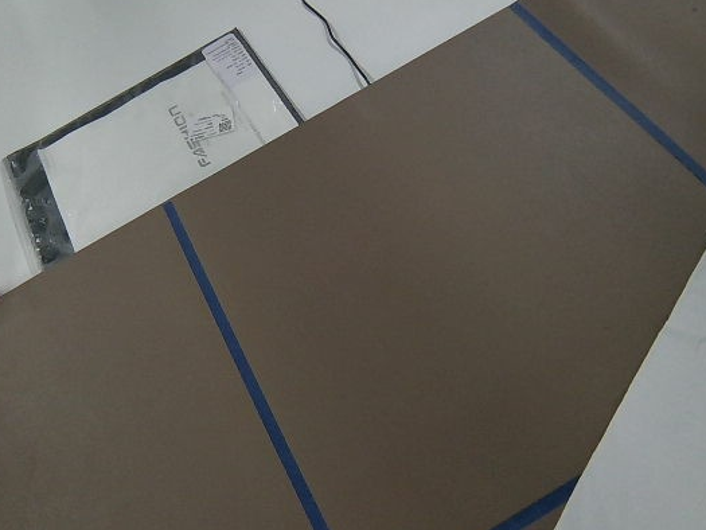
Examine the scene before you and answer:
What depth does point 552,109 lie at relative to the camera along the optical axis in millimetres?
574

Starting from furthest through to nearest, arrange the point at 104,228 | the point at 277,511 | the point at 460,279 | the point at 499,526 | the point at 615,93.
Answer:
the point at 104,228, the point at 615,93, the point at 460,279, the point at 277,511, the point at 499,526

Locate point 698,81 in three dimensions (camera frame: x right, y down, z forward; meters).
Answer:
(0.303, -0.161, 0.560)

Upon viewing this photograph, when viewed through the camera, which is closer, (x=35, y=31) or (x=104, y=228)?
(x=104, y=228)

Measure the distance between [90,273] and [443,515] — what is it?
38.1cm

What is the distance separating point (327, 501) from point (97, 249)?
0.325m

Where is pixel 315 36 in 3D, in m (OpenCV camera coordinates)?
(-0.049, -0.298, 0.818)

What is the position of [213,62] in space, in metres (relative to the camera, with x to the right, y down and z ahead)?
(-0.187, -0.270, 0.829)

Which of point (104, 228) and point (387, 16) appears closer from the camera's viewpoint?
point (104, 228)

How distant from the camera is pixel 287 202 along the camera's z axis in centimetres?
58.0

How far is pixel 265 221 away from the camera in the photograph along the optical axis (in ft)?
1.888

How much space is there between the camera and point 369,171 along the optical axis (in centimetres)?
58.0

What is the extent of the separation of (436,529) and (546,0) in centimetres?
50.7

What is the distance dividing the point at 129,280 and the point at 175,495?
20.2 cm

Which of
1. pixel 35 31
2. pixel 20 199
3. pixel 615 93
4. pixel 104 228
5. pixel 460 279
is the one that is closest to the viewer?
pixel 460 279

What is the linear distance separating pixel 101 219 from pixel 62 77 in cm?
27.4

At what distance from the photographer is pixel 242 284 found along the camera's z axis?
55.0 centimetres

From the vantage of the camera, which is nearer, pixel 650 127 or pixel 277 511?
pixel 277 511

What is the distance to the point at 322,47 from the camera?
0.807 metres

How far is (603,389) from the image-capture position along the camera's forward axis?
45.8 centimetres

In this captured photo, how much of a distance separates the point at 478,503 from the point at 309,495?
0.121 meters

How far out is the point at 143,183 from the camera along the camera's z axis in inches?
29.78

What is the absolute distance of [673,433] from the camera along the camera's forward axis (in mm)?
437
